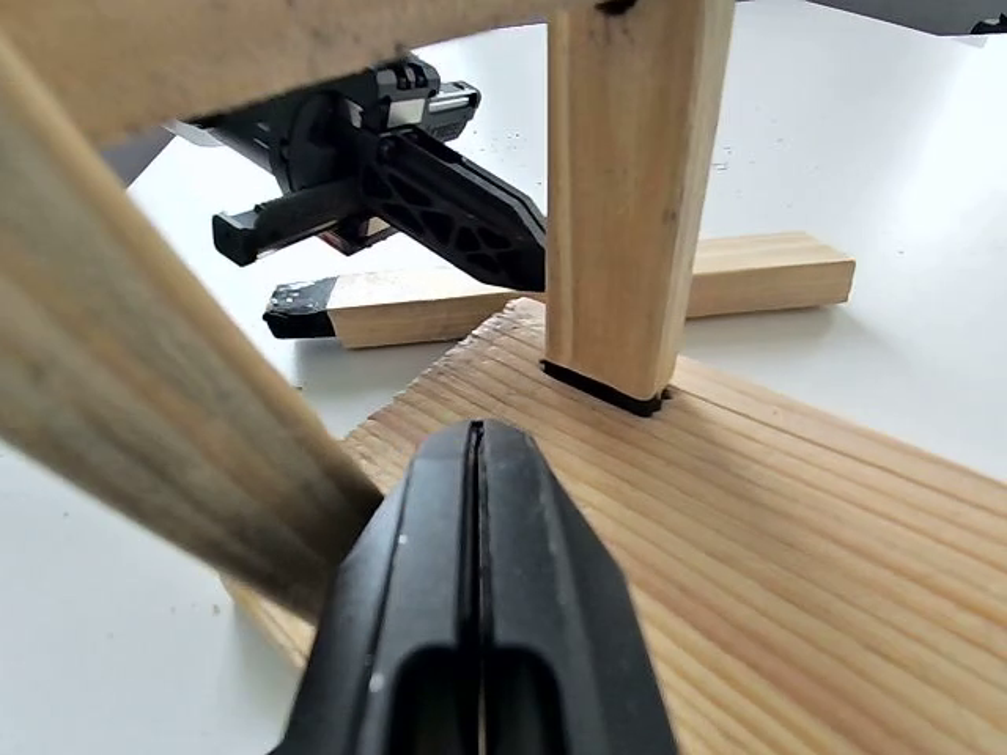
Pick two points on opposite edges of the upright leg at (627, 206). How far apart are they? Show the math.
Physical span ~ 3.7 cm
Endpoints: (548, 205), (703, 208)
Span in pixels = sqrt((703 - 548)**2 + (208 - 205)**2) = 155 px
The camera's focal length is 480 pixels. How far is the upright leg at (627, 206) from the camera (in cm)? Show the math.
Distance from the camera = focal length * physical span / span in pixels = 480 * 3.7 / 155 = 11.5 cm
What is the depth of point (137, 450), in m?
0.056
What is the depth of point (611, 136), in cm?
10.8
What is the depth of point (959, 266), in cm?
21.4
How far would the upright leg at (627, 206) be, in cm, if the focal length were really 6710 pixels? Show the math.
Distance from the camera = focal length * physical span / span in pixels = 6710 * 3.7 / 155 = 160.2 cm
